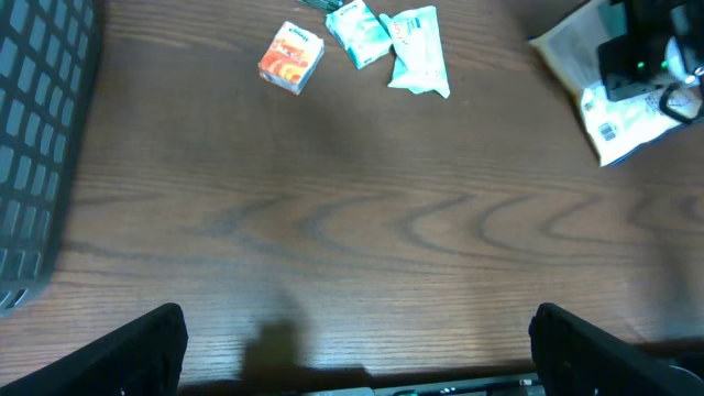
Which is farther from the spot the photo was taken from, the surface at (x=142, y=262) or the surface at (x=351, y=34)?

The surface at (x=351, y=34)

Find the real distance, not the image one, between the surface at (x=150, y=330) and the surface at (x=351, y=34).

42.5 centimetres

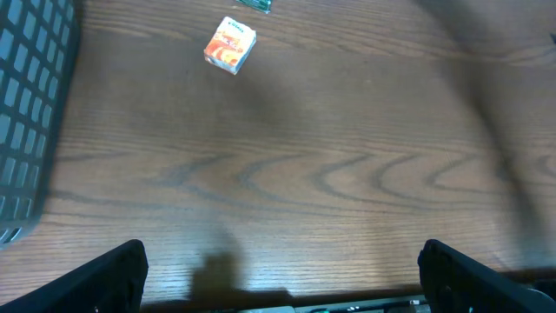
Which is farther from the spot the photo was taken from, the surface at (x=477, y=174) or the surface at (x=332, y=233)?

The surface at (x=477, y=174)

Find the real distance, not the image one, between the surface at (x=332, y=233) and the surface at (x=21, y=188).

38.5 centimetres

